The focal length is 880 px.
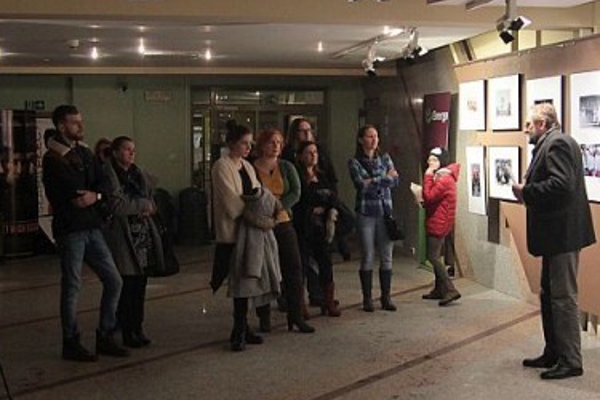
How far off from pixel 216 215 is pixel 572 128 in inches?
116

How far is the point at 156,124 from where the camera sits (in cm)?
1415

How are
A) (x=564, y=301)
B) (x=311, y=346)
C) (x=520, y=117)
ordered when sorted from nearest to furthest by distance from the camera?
1. (x=564, y=301)
2. (x=311, y=346)
3. (x=520, y=117)

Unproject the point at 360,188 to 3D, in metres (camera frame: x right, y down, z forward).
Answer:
(0.56, -0.11, 8.00)

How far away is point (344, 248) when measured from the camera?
33.8 feet

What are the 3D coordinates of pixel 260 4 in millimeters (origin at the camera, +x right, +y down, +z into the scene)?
(-316, -1574, 7179)

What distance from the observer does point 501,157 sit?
333 inches

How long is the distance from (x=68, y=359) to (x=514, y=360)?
325 centimetres

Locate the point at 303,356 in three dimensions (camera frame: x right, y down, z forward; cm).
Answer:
(3, 115, 644)

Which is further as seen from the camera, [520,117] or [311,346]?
[520,117]

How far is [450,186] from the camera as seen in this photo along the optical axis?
8.26 meters

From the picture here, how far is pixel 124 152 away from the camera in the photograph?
23.2ft

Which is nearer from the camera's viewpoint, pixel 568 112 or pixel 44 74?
pixel 568 112

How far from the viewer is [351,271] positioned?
1058 centimetres

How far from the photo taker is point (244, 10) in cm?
717

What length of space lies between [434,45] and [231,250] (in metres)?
4.41

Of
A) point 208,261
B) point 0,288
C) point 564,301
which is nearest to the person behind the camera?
point 564,301

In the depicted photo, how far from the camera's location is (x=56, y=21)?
7.30 meters

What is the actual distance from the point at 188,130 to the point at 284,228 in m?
7.61

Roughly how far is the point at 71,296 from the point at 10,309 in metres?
2.65

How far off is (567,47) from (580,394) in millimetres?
3081

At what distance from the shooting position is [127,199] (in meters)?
6.66
